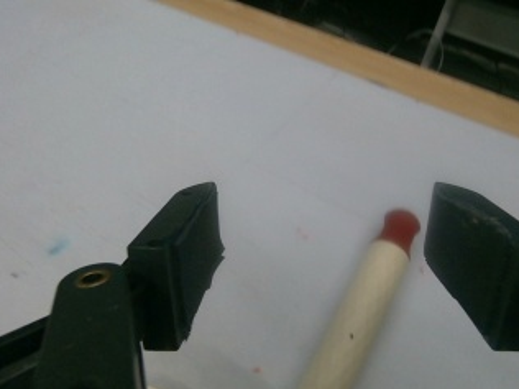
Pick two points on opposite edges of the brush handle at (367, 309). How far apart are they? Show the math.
True span: about 2.1 cm
Edges: (344, 297), (383, 317)
Span in pixels = sqrt((383 - 344)^2 + (317 - 297)^2) = 44 px
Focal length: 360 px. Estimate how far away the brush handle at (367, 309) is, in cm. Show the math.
Distance from the camera = focal length * true span / span in pixels = 360 * 2.1 / 44 = 17.2 cm
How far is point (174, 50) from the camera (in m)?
0.345
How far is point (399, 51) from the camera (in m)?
1.637
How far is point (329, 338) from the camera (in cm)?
16.8
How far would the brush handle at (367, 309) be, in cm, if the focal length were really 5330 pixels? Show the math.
Distance from the camera = focal length * true span / span in pixels = 5330 * 2.1 / 44 = 254.4 cm
